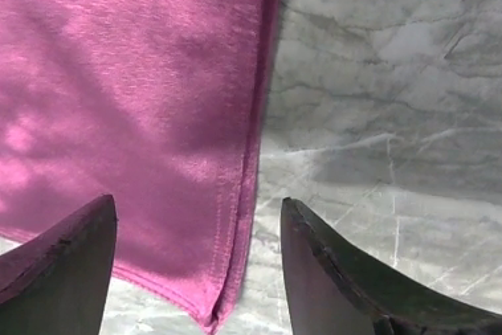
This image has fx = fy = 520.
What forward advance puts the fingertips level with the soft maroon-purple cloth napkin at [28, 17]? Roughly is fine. 0.04 meters
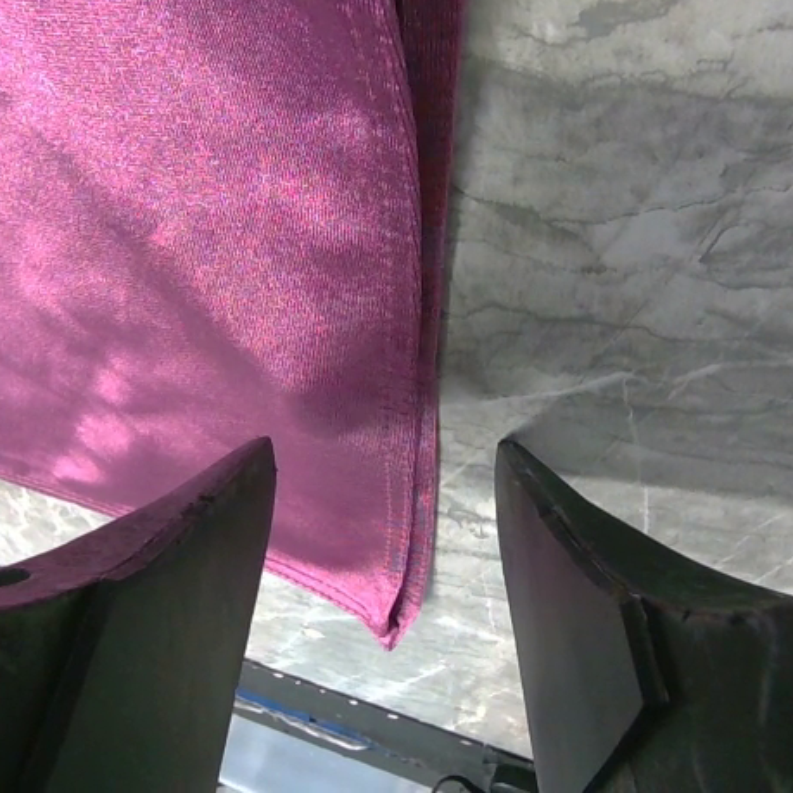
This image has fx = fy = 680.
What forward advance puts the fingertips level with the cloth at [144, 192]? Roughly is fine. 0.02 meters
